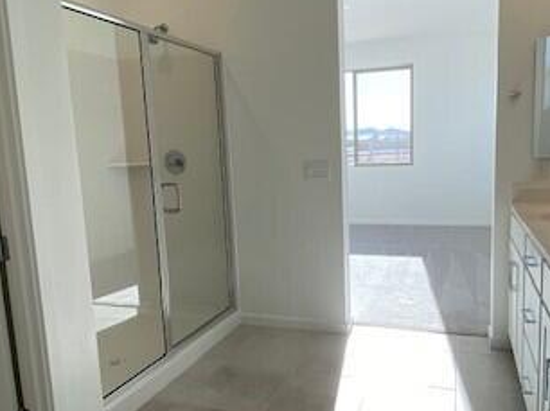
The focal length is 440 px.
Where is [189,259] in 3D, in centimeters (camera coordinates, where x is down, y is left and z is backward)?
(37, 55, -310)

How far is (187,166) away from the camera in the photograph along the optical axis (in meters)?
3.04

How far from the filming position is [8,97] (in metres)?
1.49

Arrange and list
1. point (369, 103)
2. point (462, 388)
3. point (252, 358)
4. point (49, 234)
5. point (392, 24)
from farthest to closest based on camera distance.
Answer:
point (369, 103), point (392, 24), point (252, 358), point (462, 388), point (49, 234)

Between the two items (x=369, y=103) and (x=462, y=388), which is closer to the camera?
(x=462, y=388)

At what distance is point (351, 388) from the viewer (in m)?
2.25

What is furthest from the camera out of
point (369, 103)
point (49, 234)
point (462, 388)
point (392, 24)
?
point (369, 103)

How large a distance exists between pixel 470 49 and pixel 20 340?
19.3 feet

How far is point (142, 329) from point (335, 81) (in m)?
1.93

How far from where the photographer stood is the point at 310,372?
2.47m

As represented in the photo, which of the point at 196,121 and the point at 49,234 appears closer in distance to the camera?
the point at 49,234

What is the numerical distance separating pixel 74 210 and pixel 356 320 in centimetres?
207

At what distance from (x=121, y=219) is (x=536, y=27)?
273 cm

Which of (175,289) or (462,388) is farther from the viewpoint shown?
(175,289)

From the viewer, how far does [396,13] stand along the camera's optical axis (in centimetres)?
482

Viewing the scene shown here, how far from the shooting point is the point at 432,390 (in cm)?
216

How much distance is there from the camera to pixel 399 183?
6277 millimetres

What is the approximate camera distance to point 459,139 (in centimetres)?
586

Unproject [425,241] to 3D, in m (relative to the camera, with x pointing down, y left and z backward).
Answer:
(0.44, -1.87, -5.24)

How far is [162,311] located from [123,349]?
292 mm

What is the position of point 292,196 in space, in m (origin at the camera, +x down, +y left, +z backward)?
(-0.06, -0.14, -2.98)

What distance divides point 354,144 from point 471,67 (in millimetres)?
1896

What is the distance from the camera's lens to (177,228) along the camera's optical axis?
3015 mm
